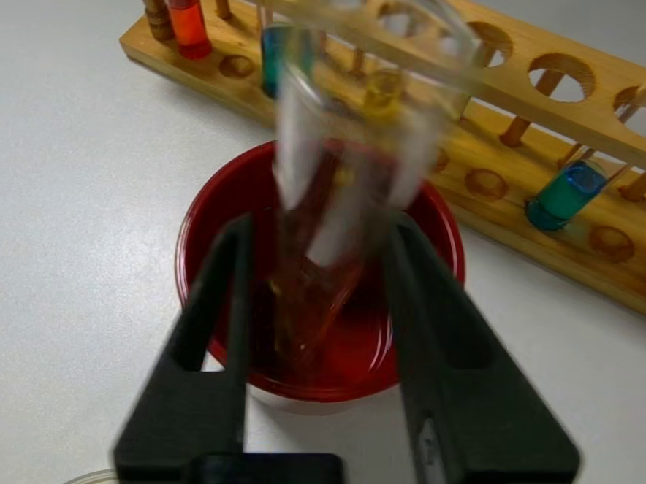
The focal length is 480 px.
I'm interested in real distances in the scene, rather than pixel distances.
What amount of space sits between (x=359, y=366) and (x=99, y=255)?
136 mm

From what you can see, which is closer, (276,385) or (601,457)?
(276,385)

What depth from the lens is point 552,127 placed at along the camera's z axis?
0.171 metres

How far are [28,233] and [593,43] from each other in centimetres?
34.3

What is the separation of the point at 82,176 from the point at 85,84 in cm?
6.7

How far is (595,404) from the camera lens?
21.2 cm

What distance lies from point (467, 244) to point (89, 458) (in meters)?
0.196

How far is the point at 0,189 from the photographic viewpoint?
0.237 m

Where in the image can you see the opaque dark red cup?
[215, 217]

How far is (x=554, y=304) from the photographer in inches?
9.04

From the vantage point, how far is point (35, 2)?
0.301m

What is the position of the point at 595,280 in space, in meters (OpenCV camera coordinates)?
(0.122, 0.018, 0.226)

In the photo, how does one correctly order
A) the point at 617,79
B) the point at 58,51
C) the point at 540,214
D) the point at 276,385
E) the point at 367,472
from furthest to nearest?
1. the point at 58,51
2. the point at 540,214
3. the point at 367,472
4. the point at 617,79
5. the point at 276,385

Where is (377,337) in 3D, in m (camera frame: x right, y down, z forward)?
(0.024, 0.043, 0.216)

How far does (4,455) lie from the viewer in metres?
0.183

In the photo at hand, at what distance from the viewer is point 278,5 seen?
0.617 ft

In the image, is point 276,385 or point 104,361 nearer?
point 276,385

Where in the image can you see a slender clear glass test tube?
(350,188)

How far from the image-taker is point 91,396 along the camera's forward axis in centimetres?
19.6
